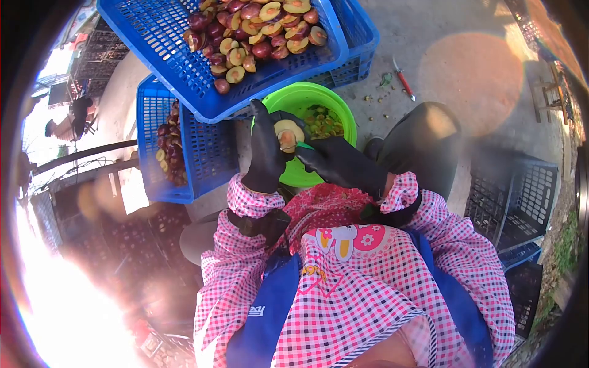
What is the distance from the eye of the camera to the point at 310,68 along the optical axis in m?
0.314

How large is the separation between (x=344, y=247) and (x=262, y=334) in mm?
166

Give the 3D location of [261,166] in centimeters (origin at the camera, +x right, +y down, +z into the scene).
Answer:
(-6.5, -3.4, 28.7)

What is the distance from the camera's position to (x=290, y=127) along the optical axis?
0.948 feet

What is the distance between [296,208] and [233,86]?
37.9 centimetres

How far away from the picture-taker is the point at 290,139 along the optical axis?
295 millimetres

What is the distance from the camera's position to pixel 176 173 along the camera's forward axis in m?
0.719

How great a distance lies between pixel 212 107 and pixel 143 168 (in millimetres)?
525

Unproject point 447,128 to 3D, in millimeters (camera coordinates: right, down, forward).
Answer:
(233, -97, 225)

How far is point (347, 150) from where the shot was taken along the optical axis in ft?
0.893

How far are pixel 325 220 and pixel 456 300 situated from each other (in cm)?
26.8

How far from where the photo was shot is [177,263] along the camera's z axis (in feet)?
2.664

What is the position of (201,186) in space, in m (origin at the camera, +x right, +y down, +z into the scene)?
(-0.361, -0.009, 0.597)

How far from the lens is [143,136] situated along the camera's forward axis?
1.933ft

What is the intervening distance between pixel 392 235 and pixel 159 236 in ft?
3.460

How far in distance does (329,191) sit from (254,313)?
1.194ft

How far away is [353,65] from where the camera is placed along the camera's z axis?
419 mm

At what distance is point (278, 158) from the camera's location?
29.5 centimetres
